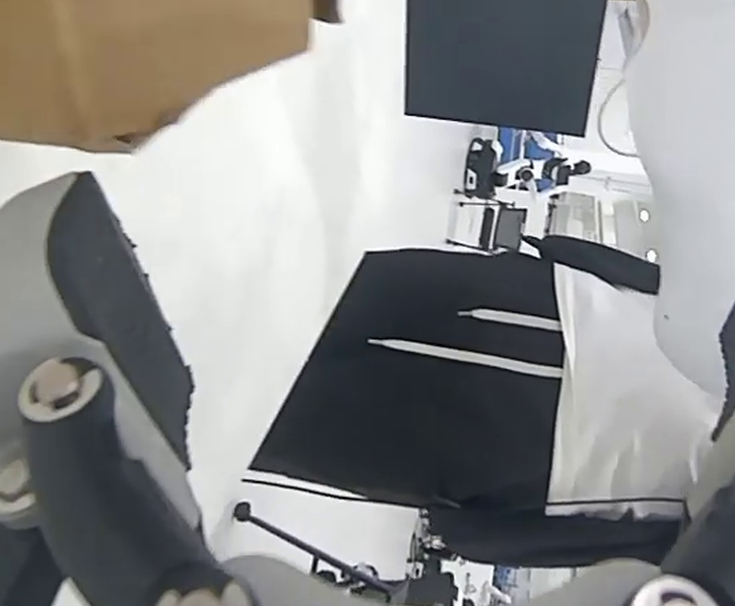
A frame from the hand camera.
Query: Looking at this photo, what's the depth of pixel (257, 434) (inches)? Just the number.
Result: 16.0
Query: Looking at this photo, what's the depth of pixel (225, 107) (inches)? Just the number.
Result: 11.6
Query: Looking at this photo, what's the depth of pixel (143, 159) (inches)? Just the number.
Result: 9.7
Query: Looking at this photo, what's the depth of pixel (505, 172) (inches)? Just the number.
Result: 261.0
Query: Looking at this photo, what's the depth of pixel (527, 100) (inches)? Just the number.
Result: 43.8
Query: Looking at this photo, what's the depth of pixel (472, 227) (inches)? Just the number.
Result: 265.1
